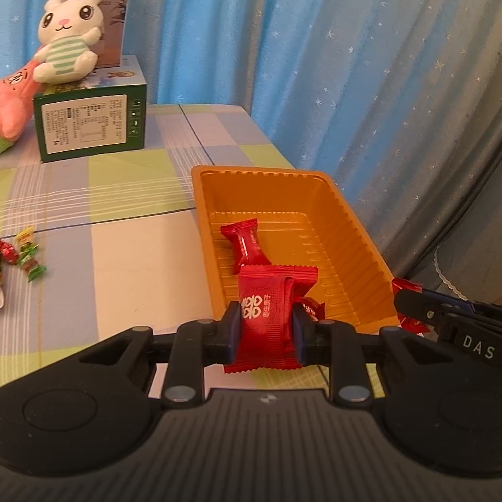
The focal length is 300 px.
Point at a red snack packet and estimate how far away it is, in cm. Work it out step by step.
Pixel: (267, 289)
Endpoints: (263, 367), (280, 266)
Size in pixels = sqrt((280 - 263)^2 + (367 - 266)^2) = 102 px
Physical size: about 5.0 cm
Depth = focal length * physical size / size in pixels = 300 * 5.0 / 102 = 14.7 cm
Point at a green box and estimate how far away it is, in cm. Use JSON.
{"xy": [95, 114], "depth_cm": 40.9}
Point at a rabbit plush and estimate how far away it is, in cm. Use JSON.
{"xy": [71, 26], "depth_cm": 31.0}
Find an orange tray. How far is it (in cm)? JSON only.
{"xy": [307, 224], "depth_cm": 46.7}
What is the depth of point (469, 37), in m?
0.644
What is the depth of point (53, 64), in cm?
32.7
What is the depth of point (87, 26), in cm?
33.0
